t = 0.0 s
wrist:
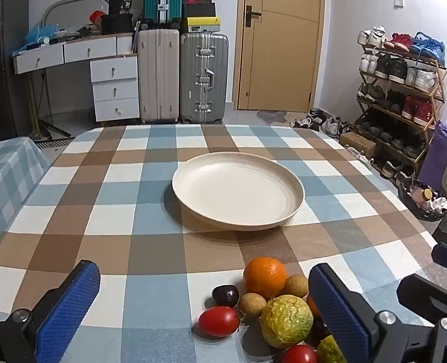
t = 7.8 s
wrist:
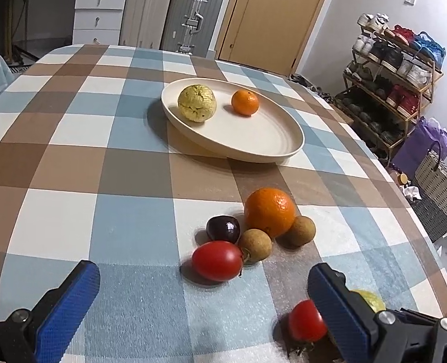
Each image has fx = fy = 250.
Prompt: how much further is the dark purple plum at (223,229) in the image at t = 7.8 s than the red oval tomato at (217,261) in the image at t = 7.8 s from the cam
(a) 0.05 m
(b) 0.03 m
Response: b

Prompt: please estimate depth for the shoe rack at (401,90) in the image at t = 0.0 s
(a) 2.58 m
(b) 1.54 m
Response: b

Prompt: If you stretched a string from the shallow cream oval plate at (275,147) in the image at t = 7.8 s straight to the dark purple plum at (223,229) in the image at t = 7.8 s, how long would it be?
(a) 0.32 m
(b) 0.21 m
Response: b

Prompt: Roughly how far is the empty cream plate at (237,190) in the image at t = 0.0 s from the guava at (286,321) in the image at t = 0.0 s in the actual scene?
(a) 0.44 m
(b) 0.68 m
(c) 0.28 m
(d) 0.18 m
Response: c

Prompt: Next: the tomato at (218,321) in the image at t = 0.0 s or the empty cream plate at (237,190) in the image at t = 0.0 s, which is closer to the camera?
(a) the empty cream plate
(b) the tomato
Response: b

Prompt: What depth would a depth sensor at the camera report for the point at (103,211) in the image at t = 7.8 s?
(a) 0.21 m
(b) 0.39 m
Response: a

